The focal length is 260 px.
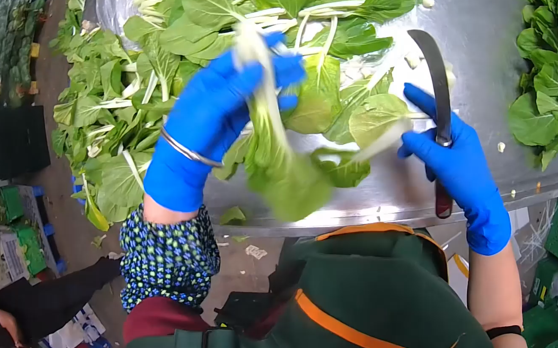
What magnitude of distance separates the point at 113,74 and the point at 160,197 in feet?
1.270

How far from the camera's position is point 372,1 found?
0.322 m

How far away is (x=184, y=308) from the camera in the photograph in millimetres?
244

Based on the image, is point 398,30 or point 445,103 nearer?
point 445,103

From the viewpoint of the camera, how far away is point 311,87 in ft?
1.302

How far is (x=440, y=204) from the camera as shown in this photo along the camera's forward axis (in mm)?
276

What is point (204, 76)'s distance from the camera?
0.642 feet

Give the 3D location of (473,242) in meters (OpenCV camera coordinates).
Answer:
(0.206, 0.082, 0.216)

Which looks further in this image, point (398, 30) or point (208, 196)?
point (208, 196)

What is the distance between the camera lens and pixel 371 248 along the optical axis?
36.6 cm

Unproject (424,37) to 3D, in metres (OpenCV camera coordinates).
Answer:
(0.114, -0.104, 0.160)

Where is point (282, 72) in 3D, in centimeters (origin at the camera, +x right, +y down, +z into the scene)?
(0.2, -8.2, 20.0)

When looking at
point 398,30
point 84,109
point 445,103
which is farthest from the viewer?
point 84,109

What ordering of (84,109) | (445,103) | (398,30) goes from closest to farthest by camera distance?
(445,103) → (398,30) → (84,109)

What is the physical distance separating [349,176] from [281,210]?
0.162 metres

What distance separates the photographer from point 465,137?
0.650ft

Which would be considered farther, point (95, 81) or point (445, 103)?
point (95, 81)

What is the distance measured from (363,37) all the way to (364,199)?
29.4cm

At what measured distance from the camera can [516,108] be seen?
0.334m

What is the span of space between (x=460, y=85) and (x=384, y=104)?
0.163 metres

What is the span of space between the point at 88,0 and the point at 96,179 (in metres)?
0.566

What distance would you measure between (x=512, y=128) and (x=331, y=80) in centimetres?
38.3

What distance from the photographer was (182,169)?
0.211 m
